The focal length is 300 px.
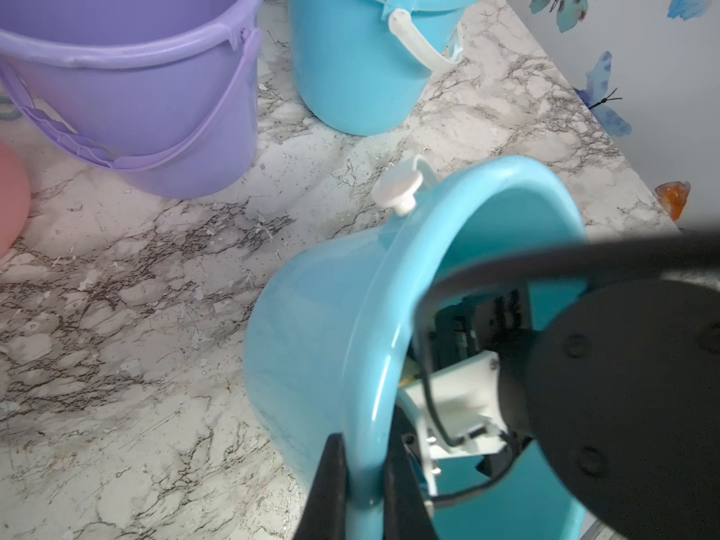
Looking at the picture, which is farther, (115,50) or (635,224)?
(635,224)

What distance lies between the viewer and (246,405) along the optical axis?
10.90 inches

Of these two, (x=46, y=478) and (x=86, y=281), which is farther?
(x=86, y=281)

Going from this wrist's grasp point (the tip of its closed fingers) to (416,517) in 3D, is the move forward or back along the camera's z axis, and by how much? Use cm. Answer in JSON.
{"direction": "back", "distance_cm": 2.9}

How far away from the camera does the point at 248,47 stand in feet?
0.625

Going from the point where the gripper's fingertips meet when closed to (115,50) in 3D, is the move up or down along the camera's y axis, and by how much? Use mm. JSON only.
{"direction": "up", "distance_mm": 161}

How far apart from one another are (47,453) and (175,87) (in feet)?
0.930

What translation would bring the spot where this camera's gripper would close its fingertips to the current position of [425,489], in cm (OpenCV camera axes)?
(3.2, 4.6, 4.9)

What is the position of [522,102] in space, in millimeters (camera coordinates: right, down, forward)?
(260, -251, 495)

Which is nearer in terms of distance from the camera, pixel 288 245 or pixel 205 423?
pixel 205 423

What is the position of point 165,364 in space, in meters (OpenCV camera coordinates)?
(-0.178, 0.081, 0.273)

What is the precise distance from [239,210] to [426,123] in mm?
283

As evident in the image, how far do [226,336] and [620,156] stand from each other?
25.45 inches

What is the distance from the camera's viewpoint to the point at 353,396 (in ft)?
0.261

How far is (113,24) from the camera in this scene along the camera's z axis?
27.8 cm

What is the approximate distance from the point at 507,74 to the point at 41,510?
73.6 centimetres

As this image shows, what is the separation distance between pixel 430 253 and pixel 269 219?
28.2cm

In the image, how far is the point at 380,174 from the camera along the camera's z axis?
1.281ft

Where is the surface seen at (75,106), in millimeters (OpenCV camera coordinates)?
(-185, -99, 196)

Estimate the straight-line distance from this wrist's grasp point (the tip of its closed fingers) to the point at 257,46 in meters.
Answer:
0.223

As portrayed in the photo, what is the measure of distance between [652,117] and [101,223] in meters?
0.803

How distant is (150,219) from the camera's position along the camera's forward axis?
0.309 m

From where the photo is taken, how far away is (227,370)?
282 mm

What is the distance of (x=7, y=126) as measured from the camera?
306 millimetres

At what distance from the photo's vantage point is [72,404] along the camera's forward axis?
24.9 centimetres

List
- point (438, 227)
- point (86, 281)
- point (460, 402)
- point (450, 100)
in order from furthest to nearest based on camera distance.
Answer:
point (450, 100), point (86, 281), point (460, 402), point (438, 227)

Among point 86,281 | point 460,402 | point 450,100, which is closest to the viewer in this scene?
point 460,402
